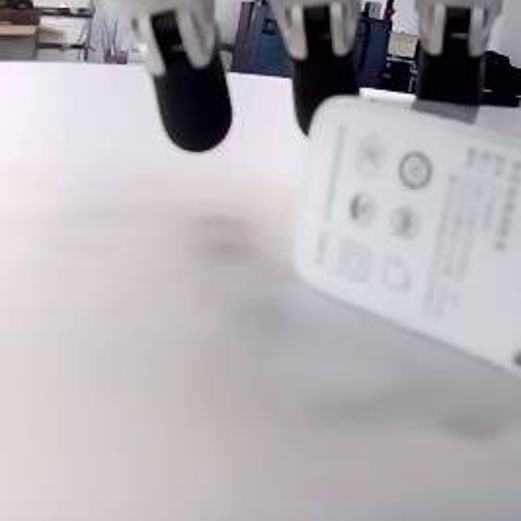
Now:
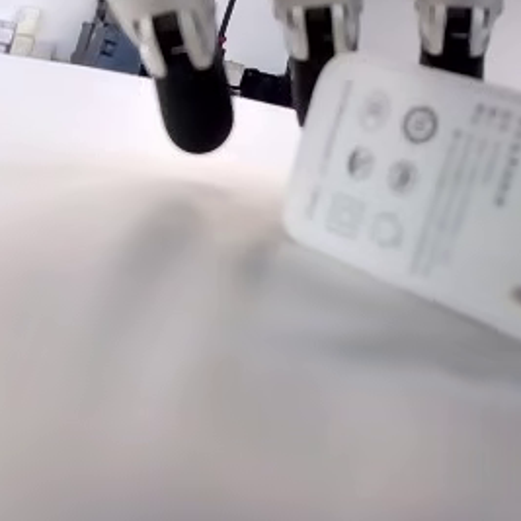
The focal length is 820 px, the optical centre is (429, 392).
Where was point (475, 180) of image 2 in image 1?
moved
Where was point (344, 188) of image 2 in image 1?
moved
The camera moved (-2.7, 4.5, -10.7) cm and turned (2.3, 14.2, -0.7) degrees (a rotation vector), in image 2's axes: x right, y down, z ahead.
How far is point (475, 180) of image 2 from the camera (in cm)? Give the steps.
Same point in image 1: it moved, so can't triangulate
Estimated depth ≈ 8.8 cm
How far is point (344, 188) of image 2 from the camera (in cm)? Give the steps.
Same point in image 1: it moved, so can't triangulate
Estimated depth ≈ 9.7 cm
